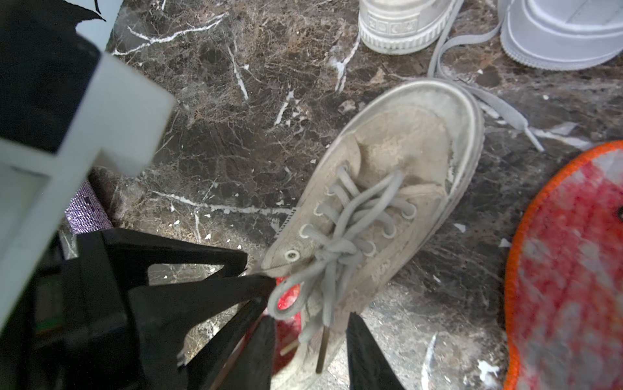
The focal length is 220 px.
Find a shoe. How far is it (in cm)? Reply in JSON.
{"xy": [388, 183], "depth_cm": 12.8}
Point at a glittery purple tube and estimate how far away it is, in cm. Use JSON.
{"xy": [85, 214], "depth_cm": 29.5}
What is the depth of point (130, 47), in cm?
37.2
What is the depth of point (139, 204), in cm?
30.2
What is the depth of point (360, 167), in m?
0.147
